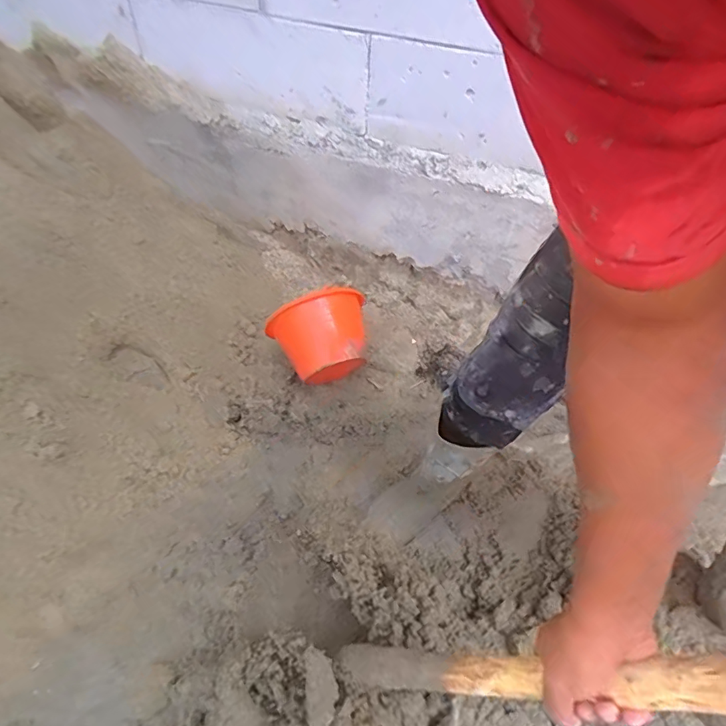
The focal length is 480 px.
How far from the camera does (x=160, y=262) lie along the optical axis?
1197 millimetres

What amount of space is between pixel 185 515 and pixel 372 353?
1.887ft

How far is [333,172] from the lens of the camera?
114.1 cm

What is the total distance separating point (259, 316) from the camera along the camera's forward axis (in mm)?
1265

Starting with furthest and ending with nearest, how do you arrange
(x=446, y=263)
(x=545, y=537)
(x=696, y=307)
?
(x=446, y=263) > (x=545, y=537) > (x=696, y=307)

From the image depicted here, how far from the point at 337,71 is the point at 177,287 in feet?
2.037

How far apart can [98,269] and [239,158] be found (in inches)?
18.82

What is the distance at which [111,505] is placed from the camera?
92.1 cm

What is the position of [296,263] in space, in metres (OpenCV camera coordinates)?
(-0.185, -0.277, 1.334)

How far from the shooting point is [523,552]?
0.943 metres

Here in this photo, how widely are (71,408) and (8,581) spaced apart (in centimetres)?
31.5

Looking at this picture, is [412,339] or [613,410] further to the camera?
[412,339]

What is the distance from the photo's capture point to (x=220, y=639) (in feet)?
2.551

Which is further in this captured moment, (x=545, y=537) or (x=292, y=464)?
(x=292, y=464)

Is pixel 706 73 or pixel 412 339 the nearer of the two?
pixel 706 73

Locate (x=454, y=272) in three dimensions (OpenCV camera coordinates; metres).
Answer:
(0.232, -0.230, 1.217)

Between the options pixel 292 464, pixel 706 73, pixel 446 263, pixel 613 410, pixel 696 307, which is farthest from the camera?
pixel 446 263

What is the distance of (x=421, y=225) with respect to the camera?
1150mm

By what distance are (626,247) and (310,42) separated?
3.318ft

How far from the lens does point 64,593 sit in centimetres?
84.1

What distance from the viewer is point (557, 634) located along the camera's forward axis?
15.92 inches

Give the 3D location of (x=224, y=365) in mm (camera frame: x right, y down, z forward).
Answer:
(-332, 6, 1149)

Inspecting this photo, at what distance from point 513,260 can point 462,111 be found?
0.348 m
